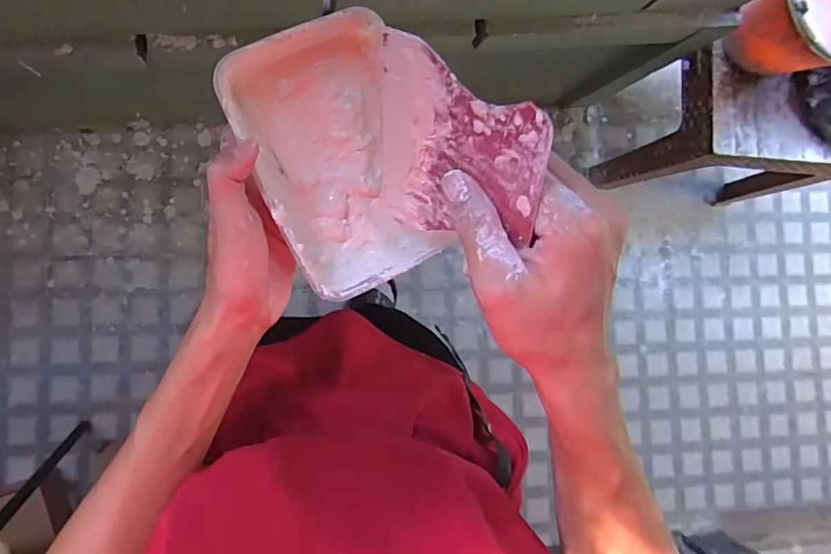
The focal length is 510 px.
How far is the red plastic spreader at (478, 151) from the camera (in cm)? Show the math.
Opposite edges: (421, 40), (421, 228)
True size ~ 10.1 cm
Size in the image = 228 - 40 = 188 px
Distance = focal length * true size / size in the image = 510 * 10.1 / 188 = 27.4 cm
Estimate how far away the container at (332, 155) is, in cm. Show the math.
Opposite edges: (301, 23), (411, 269)
True size ~ 17.9 cm
Size in the image = sqrt((411 - 301)**2 + (269 - 23)**2) = 269 px
Distance = focal length * true size / size in the image = 510 * 17.9 / 269 = 33.9 cm
